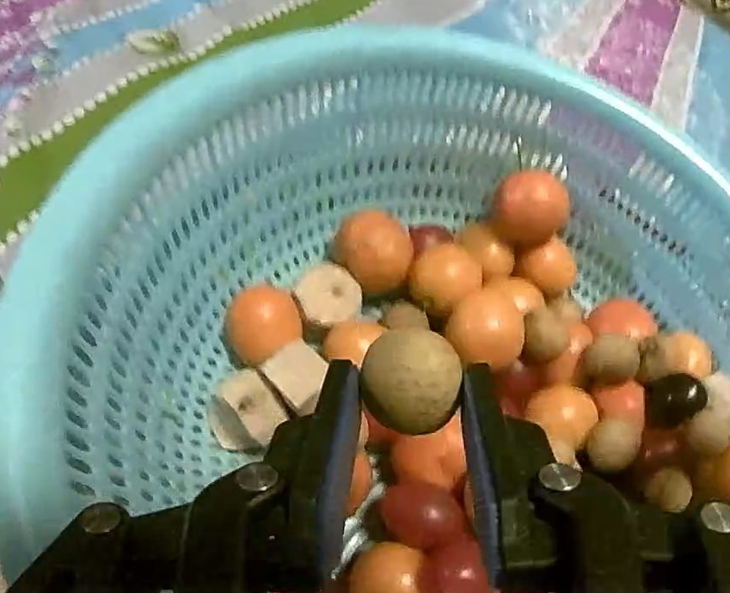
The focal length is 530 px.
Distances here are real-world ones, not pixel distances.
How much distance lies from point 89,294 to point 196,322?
0.267 ft

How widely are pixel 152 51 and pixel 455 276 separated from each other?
0.888 ft

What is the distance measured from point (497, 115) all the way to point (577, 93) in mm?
46

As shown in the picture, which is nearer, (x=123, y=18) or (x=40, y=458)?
(x=40, y=458)

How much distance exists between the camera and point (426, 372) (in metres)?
0.11

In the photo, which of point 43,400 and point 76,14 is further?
point 76,14

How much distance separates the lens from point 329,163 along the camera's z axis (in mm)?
252

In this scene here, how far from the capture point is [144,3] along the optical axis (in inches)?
14.19

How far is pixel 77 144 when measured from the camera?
10.94 inches

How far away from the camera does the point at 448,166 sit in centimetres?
27.7

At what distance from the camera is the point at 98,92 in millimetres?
300

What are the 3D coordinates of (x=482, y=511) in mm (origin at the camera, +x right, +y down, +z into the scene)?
(19, 37, 83)

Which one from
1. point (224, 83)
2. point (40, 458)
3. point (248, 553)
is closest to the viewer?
point (248, 553)

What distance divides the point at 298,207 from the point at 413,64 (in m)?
0.09

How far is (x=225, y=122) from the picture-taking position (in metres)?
0.20

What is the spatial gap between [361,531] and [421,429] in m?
0.12

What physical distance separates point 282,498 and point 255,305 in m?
0.15

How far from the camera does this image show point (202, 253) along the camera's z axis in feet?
0.73

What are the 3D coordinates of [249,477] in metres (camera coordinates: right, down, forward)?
(-0.019, 0.030, 0.083)

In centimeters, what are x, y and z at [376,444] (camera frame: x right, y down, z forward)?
(0.4, 6.3, 21.8)

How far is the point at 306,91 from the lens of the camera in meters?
0.22

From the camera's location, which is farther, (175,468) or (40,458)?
(175,468)

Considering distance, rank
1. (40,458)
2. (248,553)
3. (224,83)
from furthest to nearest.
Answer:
(224,83) > (40,458) > (248,553)
